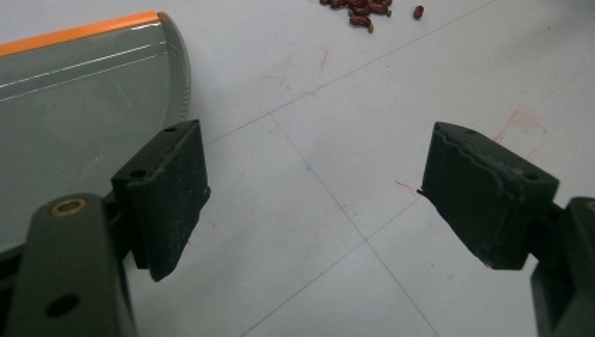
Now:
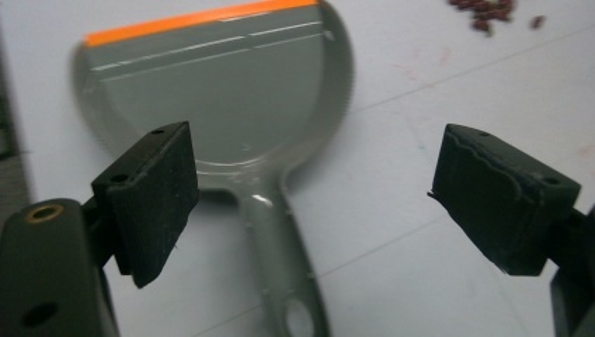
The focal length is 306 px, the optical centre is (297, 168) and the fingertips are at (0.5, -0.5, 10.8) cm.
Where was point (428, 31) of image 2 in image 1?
[300, 35]
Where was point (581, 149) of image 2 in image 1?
[495, 136]
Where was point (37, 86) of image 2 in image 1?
out of view
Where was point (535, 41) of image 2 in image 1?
[421, 31]
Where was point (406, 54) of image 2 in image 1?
[277, 61]
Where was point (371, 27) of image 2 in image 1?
[231, 37]
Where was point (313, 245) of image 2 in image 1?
out of view
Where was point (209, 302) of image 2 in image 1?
out of view
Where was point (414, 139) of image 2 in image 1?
[299, 160]
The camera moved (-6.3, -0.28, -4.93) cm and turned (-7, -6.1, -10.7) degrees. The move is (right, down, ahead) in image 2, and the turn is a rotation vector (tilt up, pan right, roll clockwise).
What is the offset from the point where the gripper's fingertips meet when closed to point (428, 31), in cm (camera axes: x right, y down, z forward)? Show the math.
Match in image 1: (300, 35)
Lens distortion: small
Corrected for the turn = (300, 35) rotated by (7, 6.1, 10.7) degrees = (364, -8)
Shift in x = 364 - 428 = -64 px
Pixels from centre = 364 - 297 = 67 px
Depth = (focal length * move right - pixels from centre * move ahead) / shift = (306 * (-6.3) - 67 * (-4.93)) / (-64) = (-1927.8 - (-330.31)) / (-64) = -1597.49 / (-64) = 25.0 cm
Right of the camera = (x - centre x) * depth / focal length = (428 - 297) * 25.0 / 306 = 10.7 cm
Down from the camera = (y - centre y) * depth / focal length = (31 - 168) * 25.0 / 306 = -11.2 cm
From the fingertips = (right, down, depth) - fingertips = (10.7, -11.2, 25.0) - (0.5, -0.5, 10.8) = (10.2, -10.7, 14.2) cm
Between the fingers? no
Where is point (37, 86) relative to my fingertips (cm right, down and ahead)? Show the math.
Match in image 1: out of view, so can't triangulate
Estimated depth ≈ 20.2 cm
Right of the camera ≈ -17.4 cm
Down from the camera ≈ -5.5 cm
From the fingertips = (right, down, depth) - fingertips = (-17.4, -5.5, 20.2) - (0.5, -0.5, 10.8) = (-17.9, -5.0, 9.4) cm
Between the fingers? no
